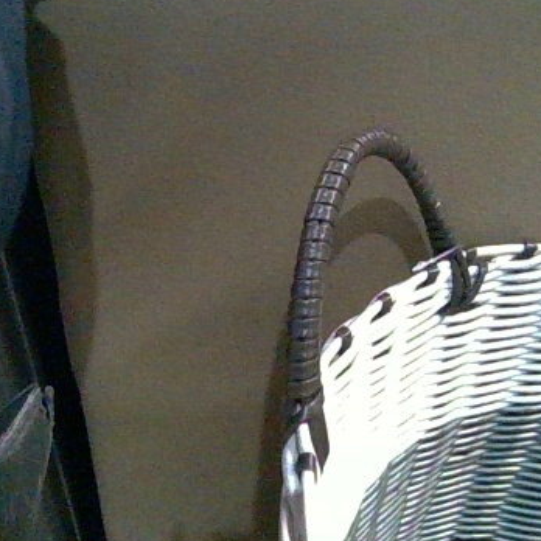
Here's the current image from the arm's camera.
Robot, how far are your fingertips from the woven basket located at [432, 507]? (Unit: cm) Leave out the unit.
36.3
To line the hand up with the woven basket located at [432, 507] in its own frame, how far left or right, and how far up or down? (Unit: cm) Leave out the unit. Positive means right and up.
12.1, -28.0
